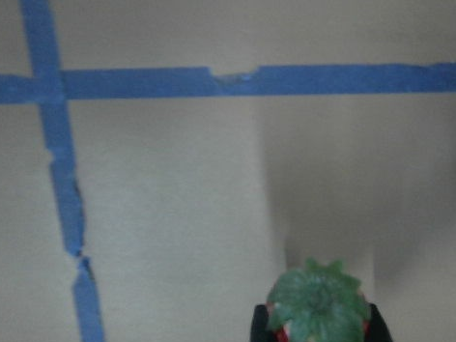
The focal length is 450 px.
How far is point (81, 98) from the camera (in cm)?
15.0
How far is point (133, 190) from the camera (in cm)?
16.1
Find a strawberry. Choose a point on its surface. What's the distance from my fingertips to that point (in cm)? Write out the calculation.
Where the fingertips would meet: at (315, 332), depth ≈ 16.0 cm
Strawberry: at (317, 305), depth ≈ 12.7 cm
Ahead = object depth − fingertip depth = 12.7 − 16.0 = -3.3 cm
Right of the fingertips ≈ -0.2 cm
Down from the fingertips ≈ -2.0 cm
Distance = √(ahead² + right² + down²) = √((-3.3)² + (-0.2)² + (-2.0)²) = 3.9 cm
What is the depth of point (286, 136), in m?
0.156
